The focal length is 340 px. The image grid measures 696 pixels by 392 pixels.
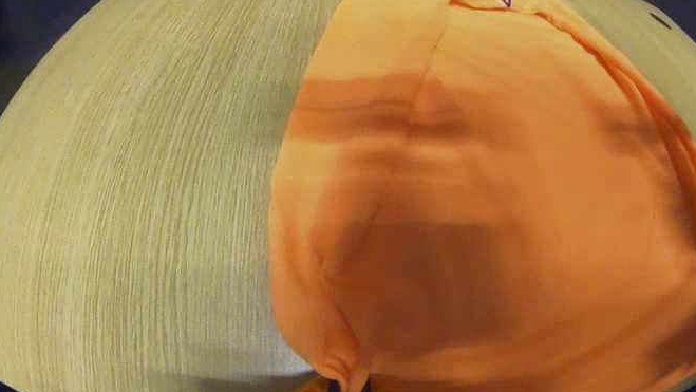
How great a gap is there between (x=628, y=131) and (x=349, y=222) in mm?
225

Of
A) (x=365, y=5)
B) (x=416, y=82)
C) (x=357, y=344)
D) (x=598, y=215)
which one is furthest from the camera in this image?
(x=365, y=5)

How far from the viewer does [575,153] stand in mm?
173

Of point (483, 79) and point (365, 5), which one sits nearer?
point (483, 79)

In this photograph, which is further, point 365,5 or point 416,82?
point 365,5

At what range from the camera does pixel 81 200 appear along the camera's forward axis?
0.574 feet

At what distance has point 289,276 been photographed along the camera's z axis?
0.470 ft

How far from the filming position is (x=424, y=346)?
127mm

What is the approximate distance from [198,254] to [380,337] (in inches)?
4.03

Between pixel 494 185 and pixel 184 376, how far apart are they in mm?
194

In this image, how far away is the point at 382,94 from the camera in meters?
0.19

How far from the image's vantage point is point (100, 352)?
5.27 inches

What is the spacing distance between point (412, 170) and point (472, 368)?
110 millimetres

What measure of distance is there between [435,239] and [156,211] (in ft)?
0.49

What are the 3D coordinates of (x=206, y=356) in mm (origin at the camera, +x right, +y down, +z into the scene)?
(-70, 86, 136)

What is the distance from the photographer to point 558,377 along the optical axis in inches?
4.58

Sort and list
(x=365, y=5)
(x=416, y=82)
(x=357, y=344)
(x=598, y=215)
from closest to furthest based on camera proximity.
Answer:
1. (x=357, y=344)
2. (x=598, y=215)
3. (x=416, y=82)
4. (x=365, y=5)

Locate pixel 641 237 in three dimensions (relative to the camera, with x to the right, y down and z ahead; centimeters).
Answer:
(18.0, 1.9, 14.8)

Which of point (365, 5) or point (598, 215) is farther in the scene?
point (365, 5)

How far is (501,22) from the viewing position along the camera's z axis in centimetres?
23.4

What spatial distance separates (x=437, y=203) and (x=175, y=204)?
14.0 centimetres

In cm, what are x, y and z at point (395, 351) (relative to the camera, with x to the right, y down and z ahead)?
(2.0, 7.4, 12.7)

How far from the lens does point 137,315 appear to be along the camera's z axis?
145 mm
